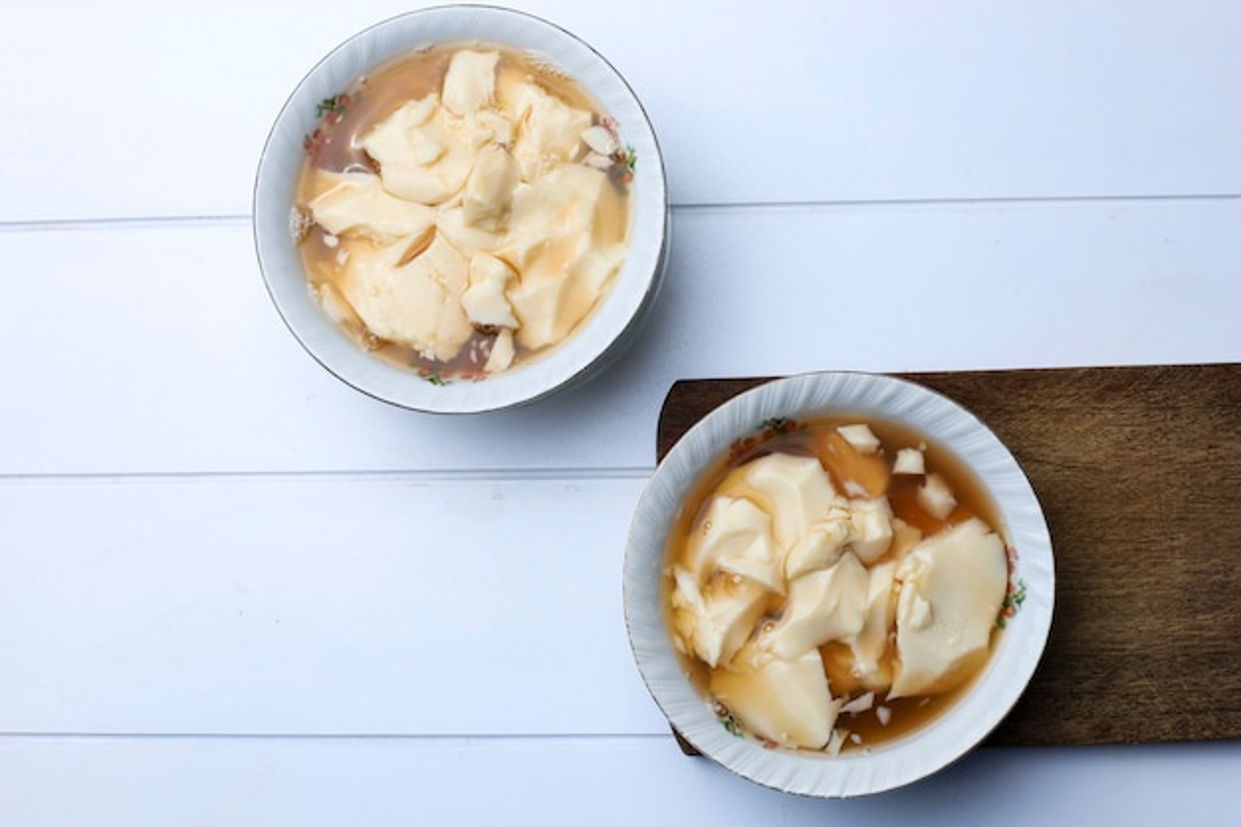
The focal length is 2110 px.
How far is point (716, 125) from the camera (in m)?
0.76
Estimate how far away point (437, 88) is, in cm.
73.6
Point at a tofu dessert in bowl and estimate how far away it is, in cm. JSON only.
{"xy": [839, 584], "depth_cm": 68.6}
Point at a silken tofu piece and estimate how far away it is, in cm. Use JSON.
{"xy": [562, 250], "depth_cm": 71.7}
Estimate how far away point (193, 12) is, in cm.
77.3
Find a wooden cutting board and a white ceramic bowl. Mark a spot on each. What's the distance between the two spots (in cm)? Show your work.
Wooden cutting board: pixel (1113, 542), depth ≈ 72.0 cm
White ceramic bowl: pixel (966, 707), depth ≈ 69.2 cm
Offset across the image ≈ 7.5 cm
Depth offset = 72.0 - 69.2 = 2.8 cm
Total distance = sqrt(offset across the image^2 + depth offset^2) = sqrt(7.5^2 + 2.8^2) = 8.0 cm
